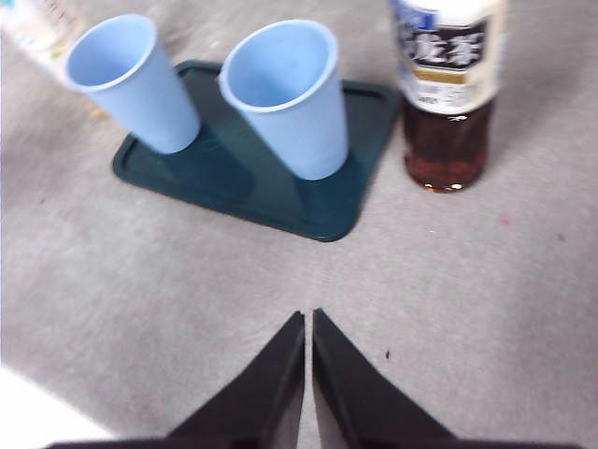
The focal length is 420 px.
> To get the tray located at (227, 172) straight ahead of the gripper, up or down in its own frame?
To aim directly at the tray located at (227, 172), the end effector must shift, in its own frame, down.
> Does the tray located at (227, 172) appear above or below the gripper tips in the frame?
In the frame, the tray located at (227, 172) is above the gripper tips.
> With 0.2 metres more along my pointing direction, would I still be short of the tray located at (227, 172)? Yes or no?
Yes
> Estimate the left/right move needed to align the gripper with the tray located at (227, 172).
Maybe 2.9 inches to the left.
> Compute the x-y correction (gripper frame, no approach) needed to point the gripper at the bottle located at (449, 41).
You'd move 2.7 inches to the right and 3.1 inches up.
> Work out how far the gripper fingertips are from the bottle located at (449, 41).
Distance is 6.2 inches.
